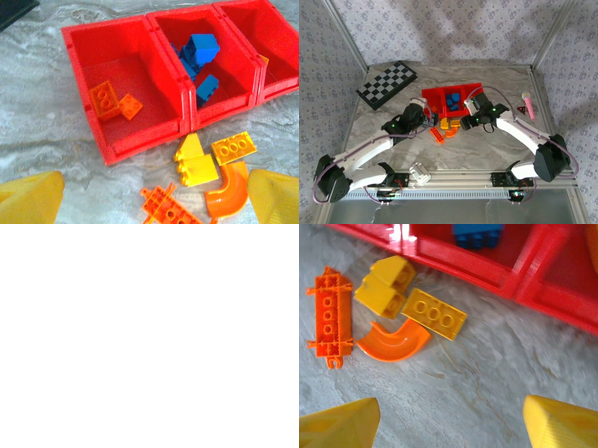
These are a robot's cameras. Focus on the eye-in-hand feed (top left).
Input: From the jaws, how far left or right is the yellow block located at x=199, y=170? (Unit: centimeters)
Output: right: 5.8 centimeters
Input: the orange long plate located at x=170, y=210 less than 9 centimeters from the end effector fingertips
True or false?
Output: false
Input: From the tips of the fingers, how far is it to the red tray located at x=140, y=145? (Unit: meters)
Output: 0.140 meters
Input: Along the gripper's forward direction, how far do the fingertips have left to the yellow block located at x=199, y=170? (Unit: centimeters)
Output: 10.9 centimeters
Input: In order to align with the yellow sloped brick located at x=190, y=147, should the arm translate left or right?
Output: right
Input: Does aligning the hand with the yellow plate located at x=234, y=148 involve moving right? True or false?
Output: true
